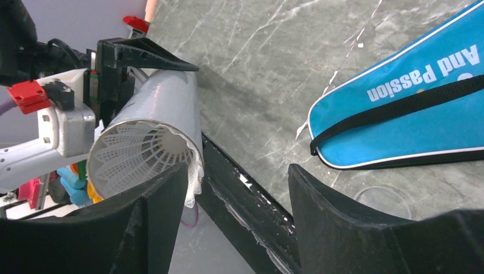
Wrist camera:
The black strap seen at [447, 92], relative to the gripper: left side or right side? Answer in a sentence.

Compared with the jaws, the black strap seen at [447, 92] is off to the right.

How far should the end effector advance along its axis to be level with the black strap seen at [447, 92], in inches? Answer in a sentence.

Measured along the approach axis, the fingertips are short of the black strap seen at [447, 92] by 4.7 inches.

